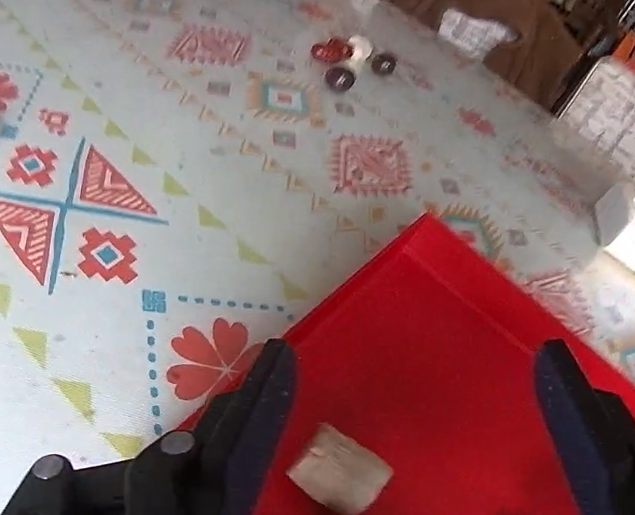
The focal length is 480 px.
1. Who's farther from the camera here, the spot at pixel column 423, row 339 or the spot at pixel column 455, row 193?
the spot at pixel column 455, row 193
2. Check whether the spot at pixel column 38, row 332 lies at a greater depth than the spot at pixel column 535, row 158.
no
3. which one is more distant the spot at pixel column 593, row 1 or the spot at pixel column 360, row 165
the spot at pixel column 593, row 1
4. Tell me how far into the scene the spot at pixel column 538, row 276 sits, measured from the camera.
13.7 inches
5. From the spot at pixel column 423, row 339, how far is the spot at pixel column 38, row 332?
7.9 inches
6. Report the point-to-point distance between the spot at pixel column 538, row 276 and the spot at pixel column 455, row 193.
3.9 inches
